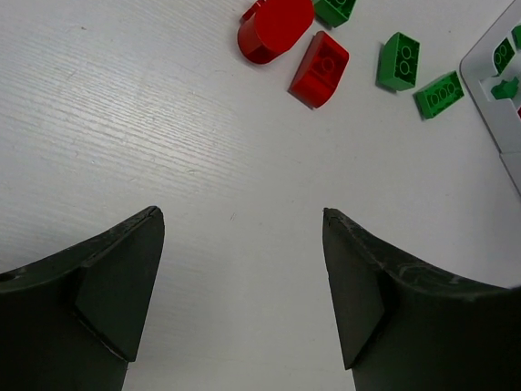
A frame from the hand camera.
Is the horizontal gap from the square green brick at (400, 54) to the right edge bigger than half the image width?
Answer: No
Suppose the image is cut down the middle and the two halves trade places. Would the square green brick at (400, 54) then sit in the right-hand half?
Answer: No
